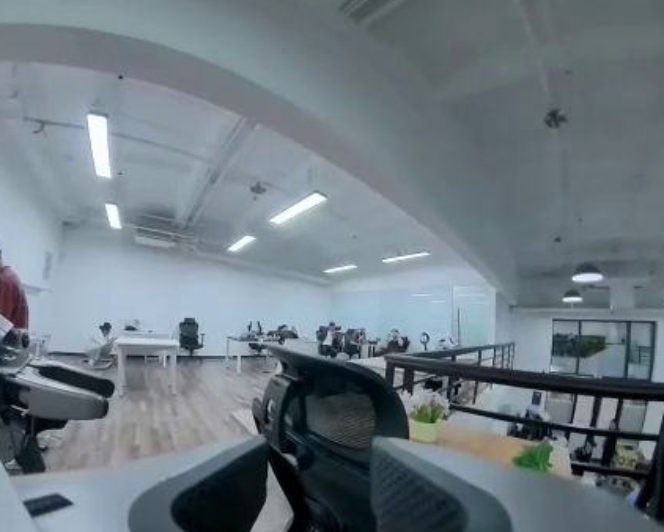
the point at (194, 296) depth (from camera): 5.02 m
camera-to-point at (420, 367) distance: 1.23 m
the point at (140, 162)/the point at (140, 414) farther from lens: The point at (140, 162)
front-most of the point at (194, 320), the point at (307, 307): The point at (194, 320)
